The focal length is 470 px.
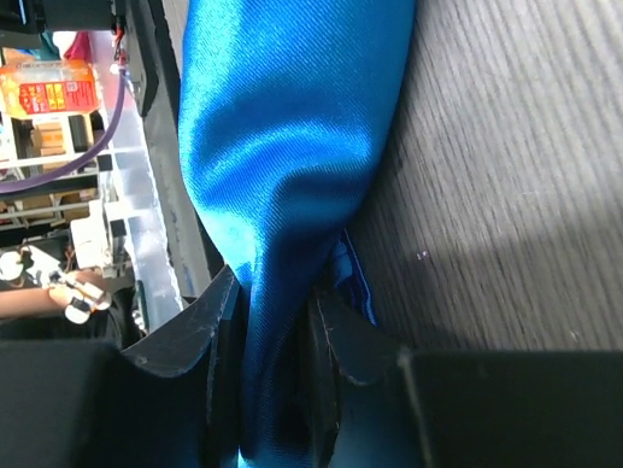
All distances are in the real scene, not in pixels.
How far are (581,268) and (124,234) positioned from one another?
0.782 m

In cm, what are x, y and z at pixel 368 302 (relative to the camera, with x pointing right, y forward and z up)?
(1.5, 12.9, -1.8)

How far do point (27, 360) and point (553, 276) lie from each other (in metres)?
0.075

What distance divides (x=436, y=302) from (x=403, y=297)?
1.2cm

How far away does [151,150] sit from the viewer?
39.1 cm

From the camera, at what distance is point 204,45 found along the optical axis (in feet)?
0.357

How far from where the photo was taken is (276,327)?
0.113 meters

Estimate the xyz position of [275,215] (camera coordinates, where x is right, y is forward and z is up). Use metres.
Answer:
(-0.008, 0.107, 0.004)

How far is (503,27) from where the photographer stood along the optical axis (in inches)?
3.05

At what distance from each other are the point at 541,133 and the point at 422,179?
30 mm

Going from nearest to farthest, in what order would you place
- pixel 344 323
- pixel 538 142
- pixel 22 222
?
pixel 538 142
pixel 344 323
pixel 22 222

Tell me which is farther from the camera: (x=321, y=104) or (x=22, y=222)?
(x=22, y=222)

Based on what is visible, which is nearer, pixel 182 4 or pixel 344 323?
pixel 344 323

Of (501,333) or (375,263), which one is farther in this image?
(375,263)

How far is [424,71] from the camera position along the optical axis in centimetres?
9.5

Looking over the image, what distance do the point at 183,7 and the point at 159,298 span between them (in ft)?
1.191

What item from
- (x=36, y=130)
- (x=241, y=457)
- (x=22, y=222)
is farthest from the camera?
(x=22, y=222)

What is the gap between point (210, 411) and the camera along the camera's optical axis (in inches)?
2.62

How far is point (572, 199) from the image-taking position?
7.3 centimetres

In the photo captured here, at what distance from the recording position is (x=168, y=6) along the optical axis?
275 mm

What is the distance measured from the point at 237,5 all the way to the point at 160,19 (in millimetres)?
252

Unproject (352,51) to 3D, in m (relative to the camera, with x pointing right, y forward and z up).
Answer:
(0.008, 0.097, 0.038)

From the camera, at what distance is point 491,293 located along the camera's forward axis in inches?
3.58
